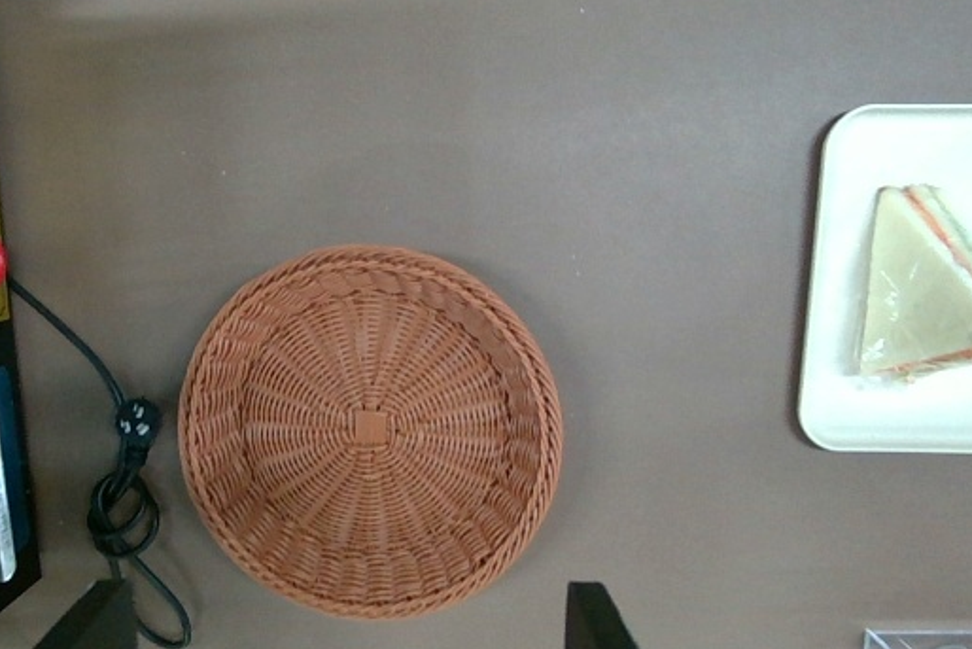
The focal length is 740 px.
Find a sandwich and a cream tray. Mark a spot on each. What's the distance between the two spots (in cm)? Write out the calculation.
Sandwich: pixel (927, 280), depth ≈ 56.3 cm
Cream tray: pixel (908, 148), depth ≈ 54.8 cm
Difference across the image ≈ 10.1 cm
Depth difference = 56.3 - 54.8 = 1.5 cm
Distance = sqrt(difference across the image^2 + depth difference^2) = sqrt(10.1^2 + 1.5^2) = 10.2 cm
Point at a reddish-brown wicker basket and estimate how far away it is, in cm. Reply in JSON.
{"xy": [371, 428], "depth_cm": 59.4}
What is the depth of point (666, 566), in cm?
61.7
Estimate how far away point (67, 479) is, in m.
0.64
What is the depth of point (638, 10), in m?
0.55
